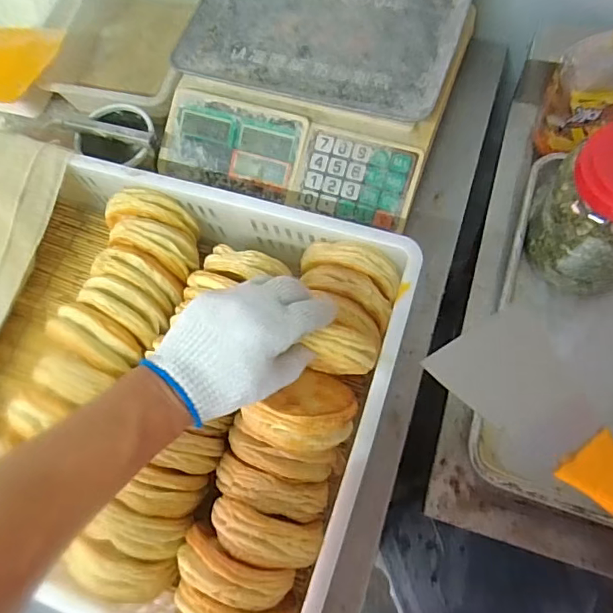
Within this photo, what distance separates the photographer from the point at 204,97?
68.1 centimetres

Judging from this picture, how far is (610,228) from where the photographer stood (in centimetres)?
53.1

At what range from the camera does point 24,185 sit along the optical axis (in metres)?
0.622

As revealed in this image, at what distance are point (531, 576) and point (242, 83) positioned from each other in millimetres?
905

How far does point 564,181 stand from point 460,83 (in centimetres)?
27.0

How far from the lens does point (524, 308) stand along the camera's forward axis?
2.157ft

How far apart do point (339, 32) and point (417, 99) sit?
15.2 cm

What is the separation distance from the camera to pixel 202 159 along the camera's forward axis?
0.684 m

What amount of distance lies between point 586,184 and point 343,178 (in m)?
0.263

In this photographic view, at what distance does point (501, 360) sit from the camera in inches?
25.22

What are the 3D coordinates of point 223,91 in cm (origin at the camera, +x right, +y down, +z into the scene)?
(-11.1, -28.8, 68.3)

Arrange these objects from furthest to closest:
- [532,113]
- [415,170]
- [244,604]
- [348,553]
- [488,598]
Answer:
1. [488,598]
2. [532,113]
3. [415,170]
4. [348,553]
5. [244,604]

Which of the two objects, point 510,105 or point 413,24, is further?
point 510,105

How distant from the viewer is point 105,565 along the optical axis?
46.2cm

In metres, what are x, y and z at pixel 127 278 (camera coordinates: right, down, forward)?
(-0.195, -0.031, 0.565)

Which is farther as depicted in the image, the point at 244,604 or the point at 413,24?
the point at 413,24

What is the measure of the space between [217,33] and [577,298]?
579 mm

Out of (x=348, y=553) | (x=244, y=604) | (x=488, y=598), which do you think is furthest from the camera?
(x=488, y=598)

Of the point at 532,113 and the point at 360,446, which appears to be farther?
the point at 532,113

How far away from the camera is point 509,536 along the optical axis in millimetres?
570

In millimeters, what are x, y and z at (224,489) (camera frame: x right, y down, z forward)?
(-76, 169, 494)

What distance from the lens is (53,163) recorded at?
0.624 m

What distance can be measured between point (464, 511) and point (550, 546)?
0.088 meters
